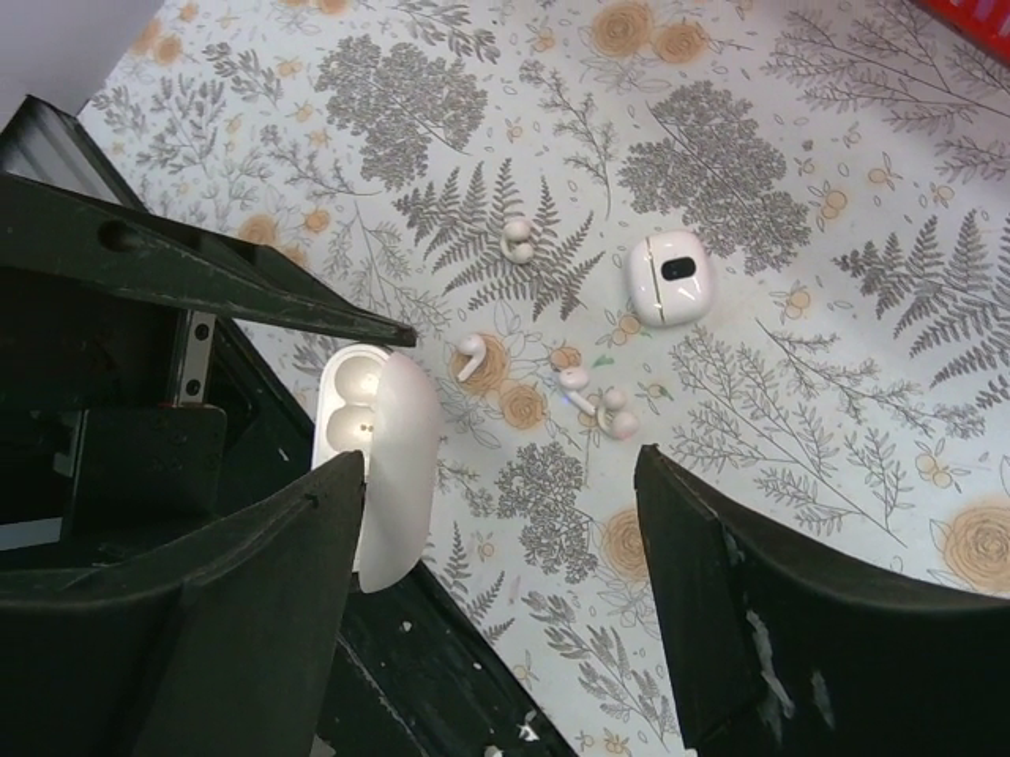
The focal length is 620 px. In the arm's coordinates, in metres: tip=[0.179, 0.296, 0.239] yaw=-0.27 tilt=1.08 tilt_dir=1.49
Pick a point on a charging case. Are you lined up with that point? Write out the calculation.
Charging case: pixel (376, 409)
Spot straight below the gripper: (634, 484)
Offset right in the image ≈ -0.040 m
Offset up in the image ≈ 0.016 m
Image right, in the arm's axes = (cos(yaw), sin(yaw)) = (cos(-0.27), sin(-0.27)) = (0.964, -0.267)
Image up, in the arm's axes = (-sin(yaw), cos(yaw)) = (0.267, 0.964)
Move = offset right × image right + offset up × image up = -0.040 × (0.964, -0.267) + 0.016 × (0.267, 0.964) = (-0.034, 0.026) m
Goal = tip + move = (0.179, 0.296) + (-0.034, 0.026) = (0.145, 0.322) m
Distance to move = √((-0.034)² + 0.026²) = 0.043 m
Lined up (within 0.02 m)? 0.043 ≥ 0.02, so no
